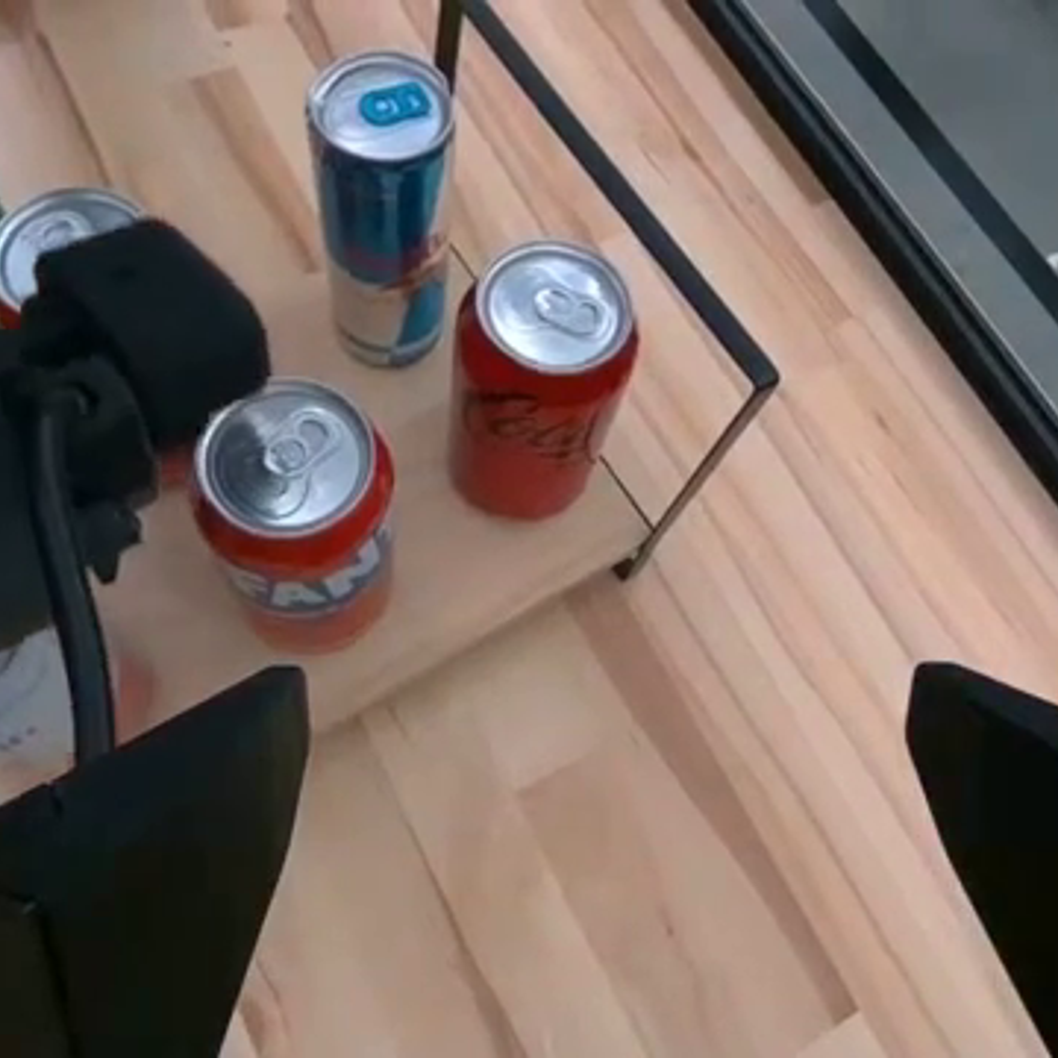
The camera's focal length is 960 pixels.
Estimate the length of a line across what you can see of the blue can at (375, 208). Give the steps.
Real span ~ 4.9 cm
Opposite edges: (318, 208), (445, 208)
Apparent span = 445 - 318 = 127 px
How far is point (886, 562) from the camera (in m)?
0.50
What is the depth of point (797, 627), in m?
0.48
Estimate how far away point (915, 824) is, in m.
0.45
